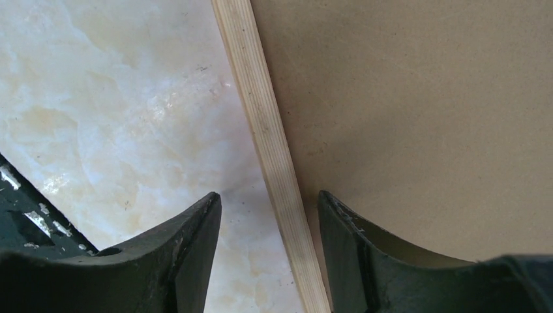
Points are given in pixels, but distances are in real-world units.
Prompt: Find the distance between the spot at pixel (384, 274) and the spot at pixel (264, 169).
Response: 3.6 in

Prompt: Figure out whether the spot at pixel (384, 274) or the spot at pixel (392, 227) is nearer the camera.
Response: The spot at pixel (384, 274) is nearer the lens.

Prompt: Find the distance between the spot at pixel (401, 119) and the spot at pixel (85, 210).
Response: Straight line: 6.9 in.

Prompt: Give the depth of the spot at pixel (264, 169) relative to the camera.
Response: The spot at pixel (264, 169) sits about 5.7 in away.

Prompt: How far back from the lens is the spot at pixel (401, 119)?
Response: Estimated at 5.8 in.

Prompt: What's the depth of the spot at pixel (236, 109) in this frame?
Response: 5.6 in, roughly.

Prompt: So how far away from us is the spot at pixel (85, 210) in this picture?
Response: It's 5.9 in away.

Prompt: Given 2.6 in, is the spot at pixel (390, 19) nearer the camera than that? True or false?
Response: False

